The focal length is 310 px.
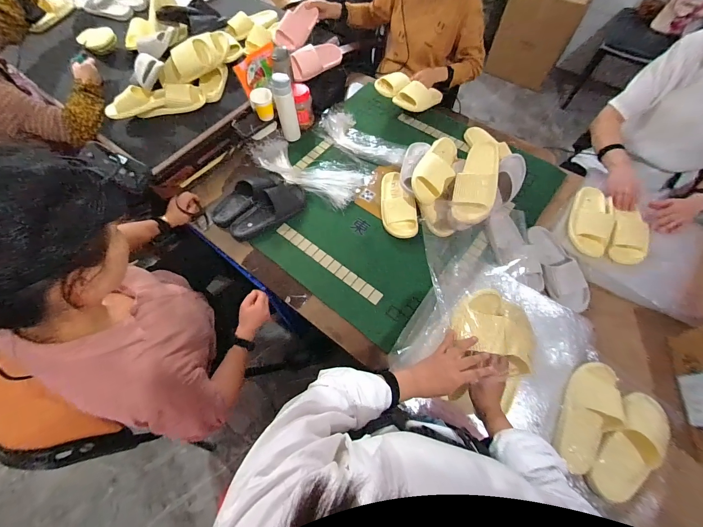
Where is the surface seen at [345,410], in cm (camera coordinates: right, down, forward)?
(-0.9, 21.1, 43.9)

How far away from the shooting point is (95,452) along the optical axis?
0.705 m

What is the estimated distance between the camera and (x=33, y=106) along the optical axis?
0.874 metres

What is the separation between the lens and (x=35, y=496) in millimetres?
1105

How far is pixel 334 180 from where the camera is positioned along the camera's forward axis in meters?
1.012

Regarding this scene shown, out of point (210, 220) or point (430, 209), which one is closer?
point (430, 209)

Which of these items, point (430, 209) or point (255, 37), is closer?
point (430, 209)

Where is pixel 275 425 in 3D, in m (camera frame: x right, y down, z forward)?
(-0.086, 0.184, 0.349)

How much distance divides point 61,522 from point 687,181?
2388 mm

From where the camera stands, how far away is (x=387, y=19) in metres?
1.203

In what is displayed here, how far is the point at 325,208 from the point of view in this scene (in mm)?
968

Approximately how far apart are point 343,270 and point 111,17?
4.851ft

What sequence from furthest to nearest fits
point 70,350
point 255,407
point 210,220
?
1. point 255,407
2. point 210,220
3. point 70,350

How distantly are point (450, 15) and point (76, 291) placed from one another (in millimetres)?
1297

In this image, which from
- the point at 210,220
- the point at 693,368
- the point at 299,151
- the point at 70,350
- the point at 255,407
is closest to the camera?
the point at 70,350

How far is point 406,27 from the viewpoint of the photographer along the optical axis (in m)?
1.076

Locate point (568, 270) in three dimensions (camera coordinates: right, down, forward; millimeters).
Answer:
(558, 18, 790)

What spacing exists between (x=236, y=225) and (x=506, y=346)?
2.571 ft

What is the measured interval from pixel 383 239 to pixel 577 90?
64.05 inches

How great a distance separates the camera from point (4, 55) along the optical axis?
105.3 centimetres

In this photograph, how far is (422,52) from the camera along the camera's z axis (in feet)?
3.686

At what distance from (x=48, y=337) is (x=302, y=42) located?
1177 mm
